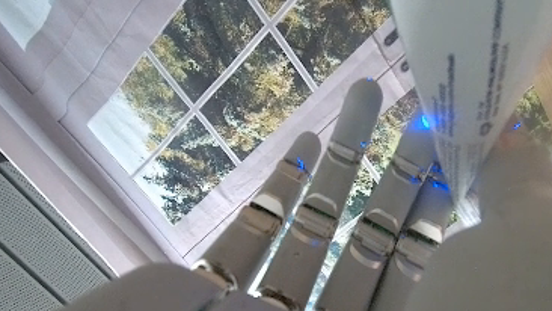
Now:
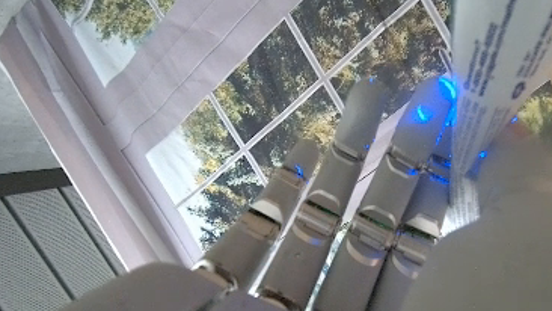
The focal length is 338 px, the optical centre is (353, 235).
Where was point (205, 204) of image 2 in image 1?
[162, 171]
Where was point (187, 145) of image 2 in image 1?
[132, 110]
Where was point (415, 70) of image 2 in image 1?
[365, 9]
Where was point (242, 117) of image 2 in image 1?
[186, 73]
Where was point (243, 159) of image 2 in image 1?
[195, 120]
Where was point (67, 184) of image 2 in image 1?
[2, 160]
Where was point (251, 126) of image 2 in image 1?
[197, 83]
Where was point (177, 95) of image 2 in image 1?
[110, 54]
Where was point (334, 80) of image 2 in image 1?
[280, 26]
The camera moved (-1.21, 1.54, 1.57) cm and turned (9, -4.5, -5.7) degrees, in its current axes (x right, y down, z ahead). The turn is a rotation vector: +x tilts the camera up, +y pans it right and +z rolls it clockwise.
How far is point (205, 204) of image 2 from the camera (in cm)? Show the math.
Same point in image 1: (162, 171)
Lens distortion: small
Corrected for the turn = (162, 171) rotated by (-9, 4.5, 5.7) degrees = (203, 210)
Shift in y = 210 - 204 = 6 px, too small to triangulate
Depth by eye ≈ 68.8 cm
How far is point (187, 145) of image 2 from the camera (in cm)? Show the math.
Same point in image 1: (132, 110)
Lens distortion: small, but non-square pixels can throw off triangulation
Depth by eye ≈ 67.2 cm
